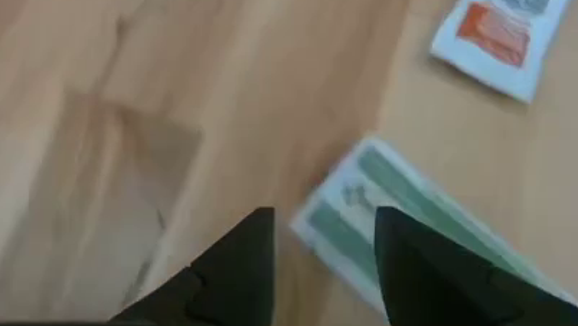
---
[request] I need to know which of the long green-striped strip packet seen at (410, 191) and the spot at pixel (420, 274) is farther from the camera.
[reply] the long green-striped strip packet seen at (410, 191)
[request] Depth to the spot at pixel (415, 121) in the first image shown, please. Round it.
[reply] 13 cm
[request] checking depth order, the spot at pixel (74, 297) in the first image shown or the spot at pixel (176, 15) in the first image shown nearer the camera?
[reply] the spot at pixel (74, 297) in the first image shown
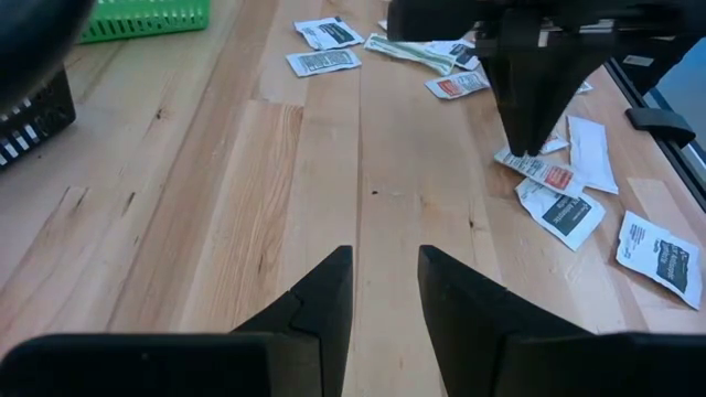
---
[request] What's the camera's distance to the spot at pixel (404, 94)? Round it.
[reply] 31 cm
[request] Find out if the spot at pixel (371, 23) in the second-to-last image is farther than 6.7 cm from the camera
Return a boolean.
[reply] true
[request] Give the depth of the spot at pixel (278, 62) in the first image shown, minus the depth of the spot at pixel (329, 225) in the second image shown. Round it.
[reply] -9 cm
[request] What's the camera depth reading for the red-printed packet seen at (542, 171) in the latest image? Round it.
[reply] 28 cm
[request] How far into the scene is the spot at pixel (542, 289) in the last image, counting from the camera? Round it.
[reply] 22 cm
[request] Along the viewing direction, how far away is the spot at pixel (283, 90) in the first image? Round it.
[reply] 13 cm
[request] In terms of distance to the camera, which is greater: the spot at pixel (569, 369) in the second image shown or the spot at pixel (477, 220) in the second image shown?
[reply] the spot at pixel (477, 220) in the second image shown
